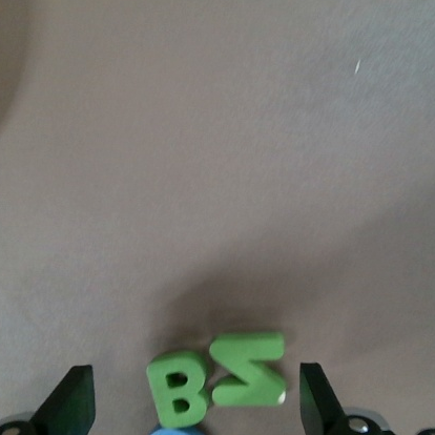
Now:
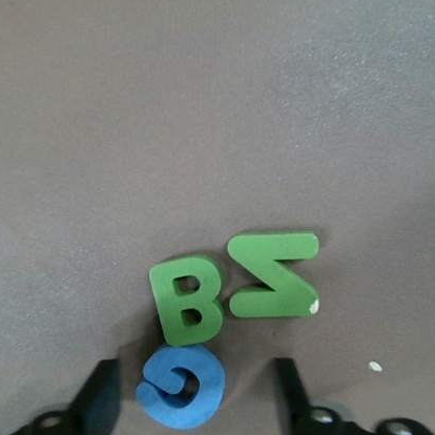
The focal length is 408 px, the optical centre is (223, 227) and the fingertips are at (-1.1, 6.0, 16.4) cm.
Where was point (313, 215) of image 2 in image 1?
[282, 318]
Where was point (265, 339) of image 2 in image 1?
[243, 422]
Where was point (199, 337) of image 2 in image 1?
[187, 422]
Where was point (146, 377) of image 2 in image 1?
out of view
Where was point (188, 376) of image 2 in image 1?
out of view
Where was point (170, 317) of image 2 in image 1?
[164, 405]
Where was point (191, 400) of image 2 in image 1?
out of view
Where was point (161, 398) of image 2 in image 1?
out of view
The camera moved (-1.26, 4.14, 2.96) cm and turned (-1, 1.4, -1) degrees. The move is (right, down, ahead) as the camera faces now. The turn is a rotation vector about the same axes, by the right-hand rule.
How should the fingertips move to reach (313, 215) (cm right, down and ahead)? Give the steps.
Same point in image 1: (282, 318)
Lens distortion: small
Corrected for the turn = (282, 318) rotated by (1, -1.4, 1) degrees = (270, 311)
Disparity in y = 311 − 215 = 96 px
Pixels from centre = 311 − 227 = 84 px
Depth = (focal length × move down − pixels from centre × move ahead) / disparity = (408 × 4.14 − 84 × 2.96) / 96 = (1689.12 − 248.64) / 96 = 1440.48 / 96 = 15.0 cm
Right of the camera = (x − centre x) × depth / focal length = (313 − 223) × 15.0 / 408 = 3.3 cm
Down from the camera = (y − centre y) × depth / focal length = (215 − 227) × 15.0 / 408 = -0.4 cm
Offset = (right, down, depth) − fingertips = (3.3, -0.4, 15.0) − (-1.1, 6.0, 16.4) = (4.4, -6.4, -1.4) cm
Would the fingertips close on that exact spot? no
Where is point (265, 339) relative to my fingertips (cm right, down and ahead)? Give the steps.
Same point in image 1: (243, 422)
Lens distortion: small
Corrected for the turn = (243, 422) rotated by (1, -1.4, 1) degrees = (230, 413)
Disparity in y = 413 − 339 = 74 px
Pixels from centre = 413 − 227 = 186 px
Depth = (focal length × move down − pixels from centre × move ahead) / disparity = (408 × 4.14 − 186 × 2.96) / 74 = (1689.12 − 550.56) / 74 = 1138.56 / 74 = 15.4 cm
Right of the camera = (x − centre x) × depth / focal length = (265 − 223) × 15.4 / 408 = 1.6 cm
Down from the camera = (y − centre y) × depth / focal length = (339 − 227) × 15.4 / 408 = 4.2 cm
Offset = (right, down, depth) − fingertips = (1.6, 4.2, 15.4) − (-1.1, 6.0, 16.4) = (2.7, -1.8, -1.0) cm
Would the fingertips close on that exact spot? maybe
